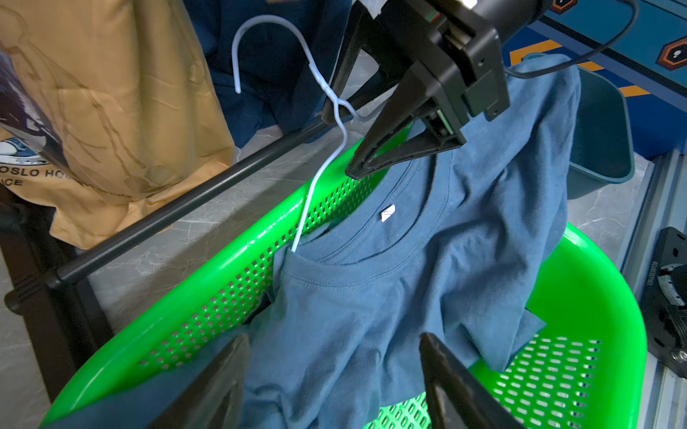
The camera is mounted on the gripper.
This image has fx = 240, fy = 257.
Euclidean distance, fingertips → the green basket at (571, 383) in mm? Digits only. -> 210
